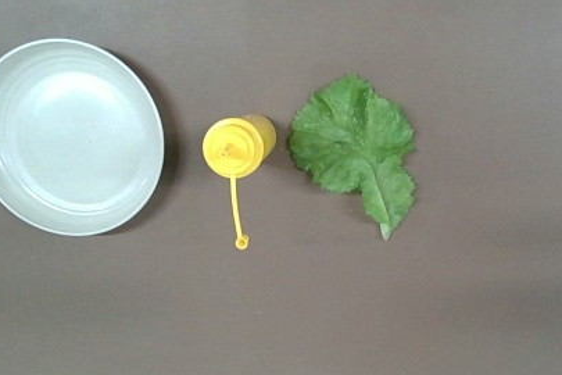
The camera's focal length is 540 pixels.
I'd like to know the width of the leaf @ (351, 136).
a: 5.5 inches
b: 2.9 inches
a

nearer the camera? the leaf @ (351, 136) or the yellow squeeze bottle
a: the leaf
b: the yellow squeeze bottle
b

